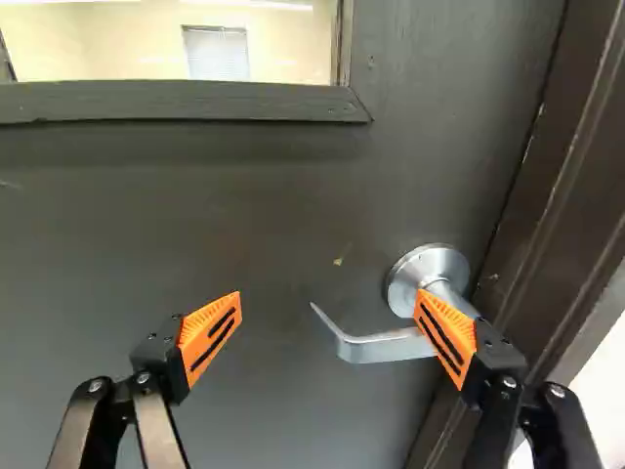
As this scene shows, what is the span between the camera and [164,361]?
0.340 ft

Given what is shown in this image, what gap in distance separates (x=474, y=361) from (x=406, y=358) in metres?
0.07

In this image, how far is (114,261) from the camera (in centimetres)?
17.7

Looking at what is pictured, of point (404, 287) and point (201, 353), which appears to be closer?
point (201, 353)

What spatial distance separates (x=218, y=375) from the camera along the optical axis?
0.805 ft

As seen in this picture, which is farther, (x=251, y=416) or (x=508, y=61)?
(x=251, y=416)

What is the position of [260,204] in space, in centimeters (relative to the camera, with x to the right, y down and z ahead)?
(-4.6, -3.1, 17.9)

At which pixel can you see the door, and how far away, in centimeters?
(244, 196), 17.4 centimeters

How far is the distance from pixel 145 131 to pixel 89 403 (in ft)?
0.48

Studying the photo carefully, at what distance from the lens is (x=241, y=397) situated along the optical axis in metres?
0.27

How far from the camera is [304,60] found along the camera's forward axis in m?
0.15

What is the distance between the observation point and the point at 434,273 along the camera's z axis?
8.69 inches

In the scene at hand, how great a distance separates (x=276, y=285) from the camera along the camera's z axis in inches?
8.36

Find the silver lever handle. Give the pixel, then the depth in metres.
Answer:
(391, 345), 0.172 metres

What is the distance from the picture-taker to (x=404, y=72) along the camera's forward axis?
0.514 ft

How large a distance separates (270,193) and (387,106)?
0.341 ft

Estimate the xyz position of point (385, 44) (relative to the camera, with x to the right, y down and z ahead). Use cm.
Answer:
(4.1, -12.8, 14.8)

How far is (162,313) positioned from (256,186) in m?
0.14
